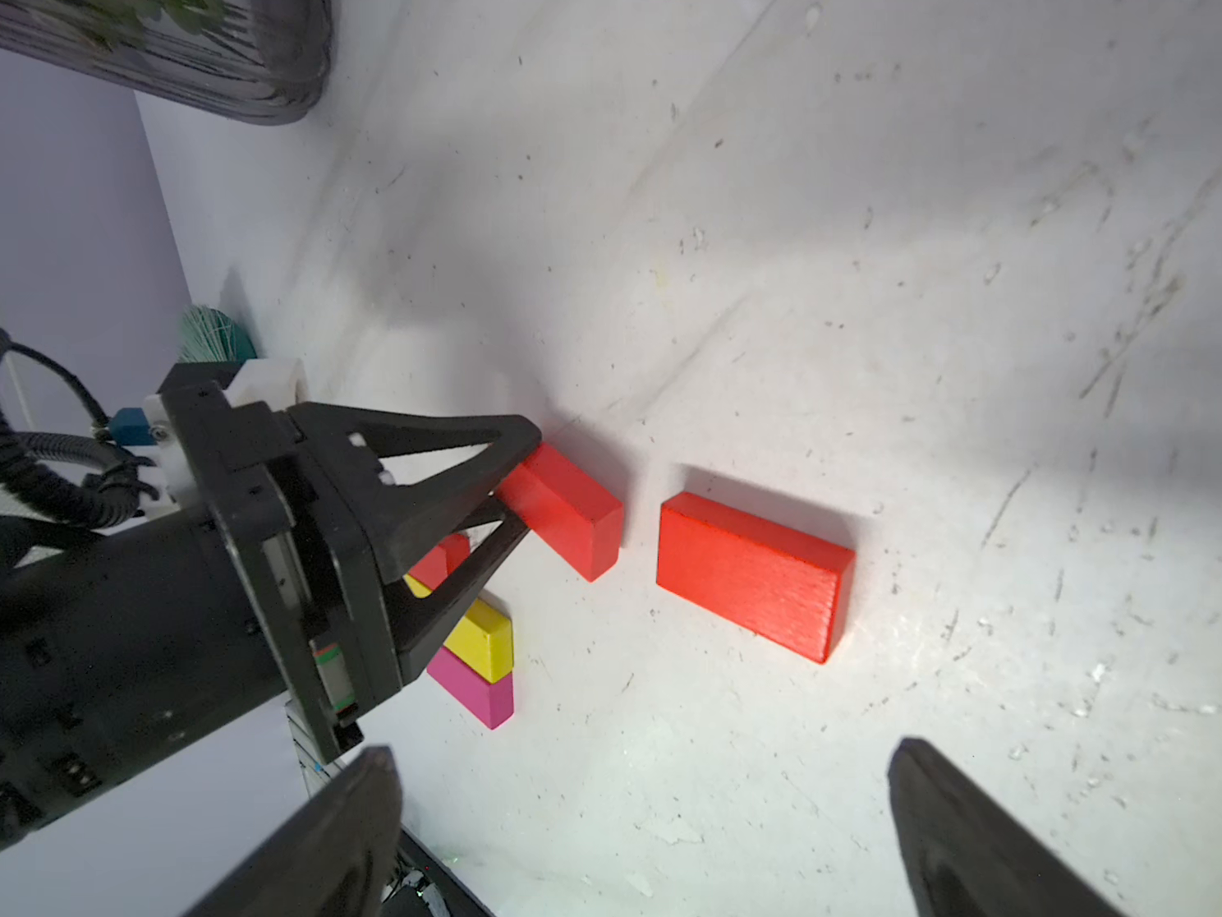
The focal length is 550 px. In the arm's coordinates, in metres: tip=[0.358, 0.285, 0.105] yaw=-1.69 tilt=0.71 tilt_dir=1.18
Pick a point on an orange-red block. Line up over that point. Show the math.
Orange-red block: at (751, 560)
Going straight down, the gripper lands at: (817, 597)
Offset right in the image ≈ -0.020 m
Offset up in the image ≈ 0.004 m
Image right, in the arm's axes = (cos(yaw), sin(yaw)) = (cos(-1.69), sin(-1.69)) = (-0.119, -0.993)
Image up, in the arm's axes = (-sin(yaw), cos(yaw)) = (0.993, -0.119)
Move = offset right × image right + offset up × image up = -0.020 × (-0.119, -0.993) + 0.004 × (0.993, -0.119) = (0.006, 0.019) m
New position = tip + move = (0.358, 0.285) + (0.006, 0.019) = (0.364, 0.304) m
Distance to move = √(0.006² + 0.019²) = 0.01992 m
Lined up before the move (within 0.02 m)? 0.01992 < 0.02, so yes
